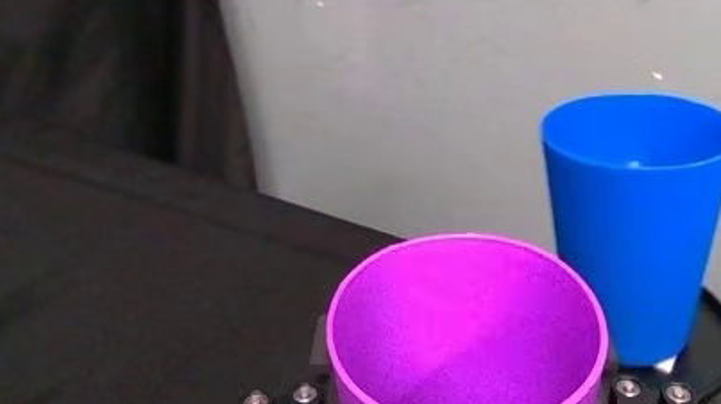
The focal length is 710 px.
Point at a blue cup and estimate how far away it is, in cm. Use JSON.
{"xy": [657, 186], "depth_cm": 20.5}
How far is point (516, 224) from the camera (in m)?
0.789
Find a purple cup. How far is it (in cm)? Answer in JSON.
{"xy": [467, 342], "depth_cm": 16.0}
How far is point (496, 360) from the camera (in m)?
0.160
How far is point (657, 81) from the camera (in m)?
0.628
